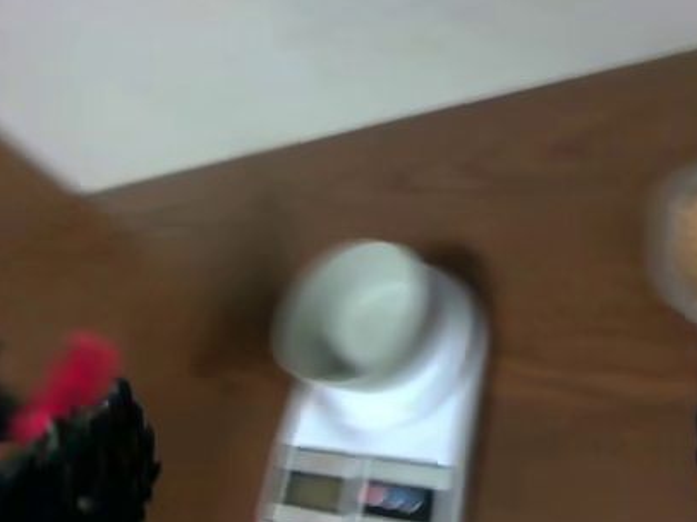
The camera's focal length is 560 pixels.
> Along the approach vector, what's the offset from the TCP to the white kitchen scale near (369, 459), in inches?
8.7 in
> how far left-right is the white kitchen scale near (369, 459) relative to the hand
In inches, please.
Left by 1.1 in
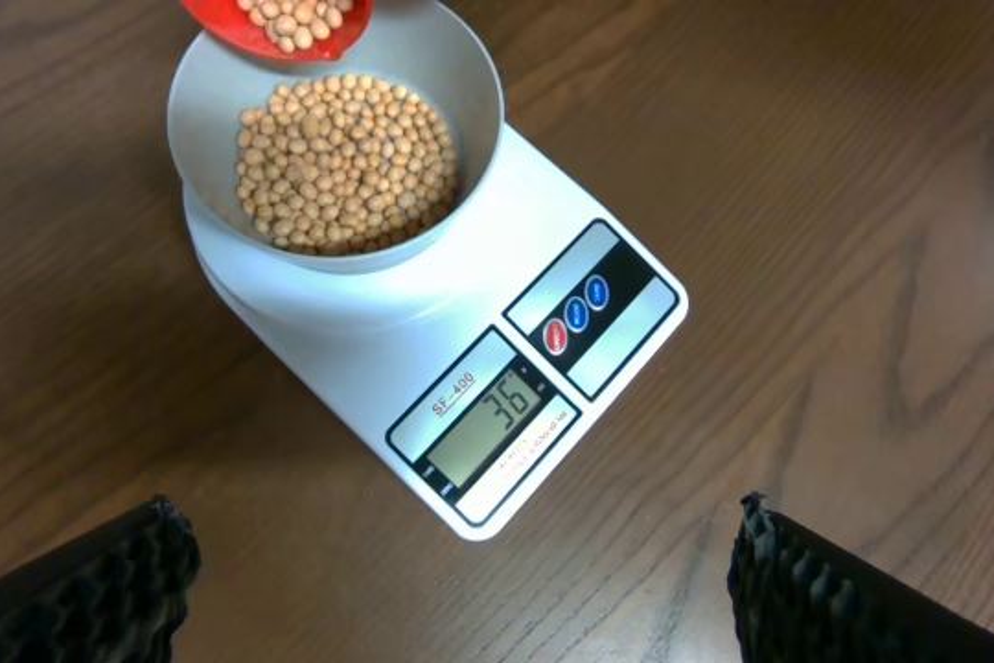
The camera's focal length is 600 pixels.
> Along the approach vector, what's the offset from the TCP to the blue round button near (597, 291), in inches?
7.2 in
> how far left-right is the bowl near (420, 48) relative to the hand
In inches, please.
Left by 0.8 in
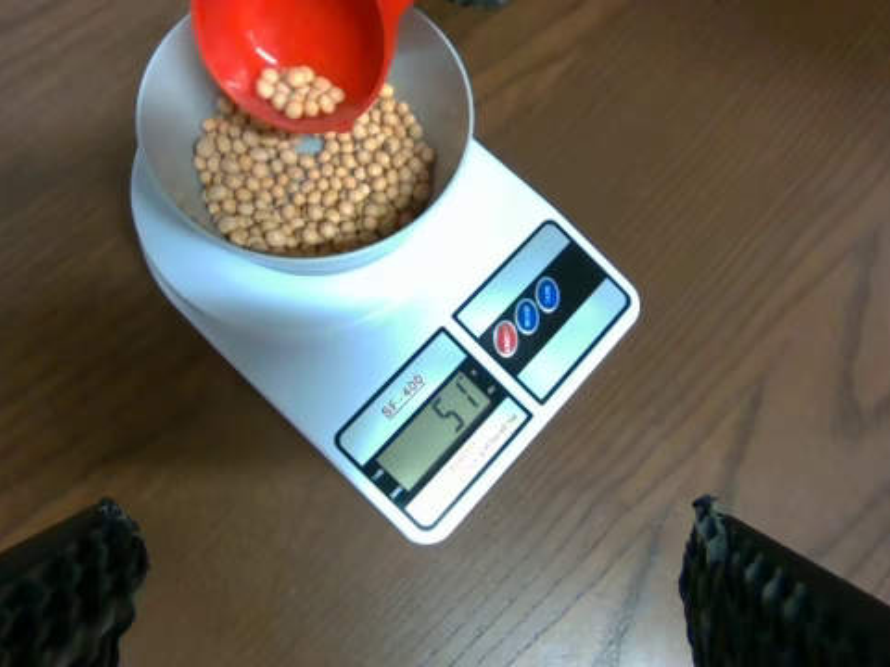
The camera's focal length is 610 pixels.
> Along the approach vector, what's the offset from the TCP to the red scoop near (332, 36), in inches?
6.0 in
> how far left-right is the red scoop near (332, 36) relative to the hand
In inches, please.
Left by 1.1 in
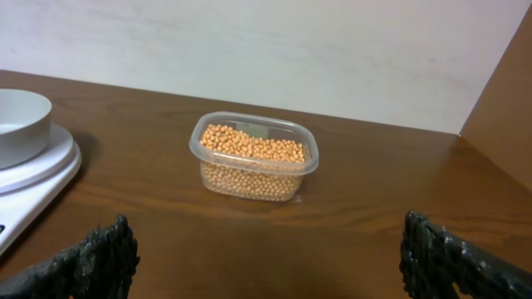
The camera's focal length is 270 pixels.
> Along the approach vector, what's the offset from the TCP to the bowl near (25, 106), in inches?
9.3 in
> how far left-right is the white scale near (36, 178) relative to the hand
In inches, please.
Left by 9.3 in
